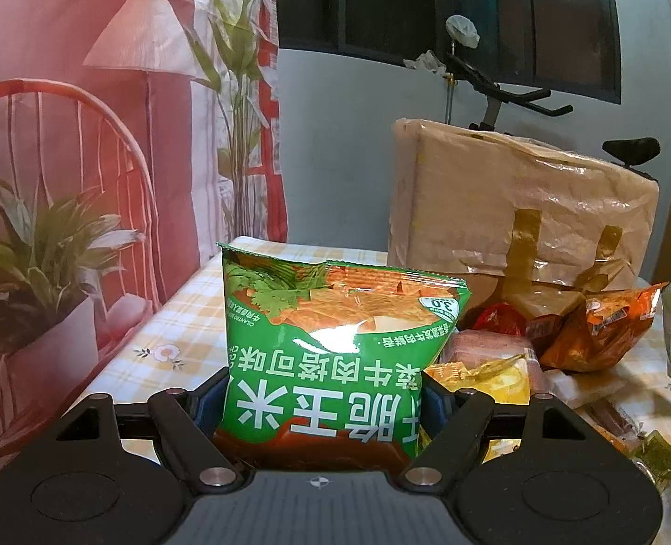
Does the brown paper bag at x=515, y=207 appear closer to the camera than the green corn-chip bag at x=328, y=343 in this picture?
Nope.

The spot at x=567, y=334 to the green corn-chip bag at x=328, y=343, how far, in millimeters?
approx 285 millimeters

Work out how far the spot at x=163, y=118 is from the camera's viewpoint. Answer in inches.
Maybe 15.9 inches.

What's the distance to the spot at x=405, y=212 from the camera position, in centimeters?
About 31.4 centimeters from the camera.

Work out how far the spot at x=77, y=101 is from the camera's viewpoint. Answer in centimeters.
About 25.2 centimeters from the camera.

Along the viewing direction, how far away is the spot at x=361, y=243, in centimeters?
The depth is 151.3 centimeters.

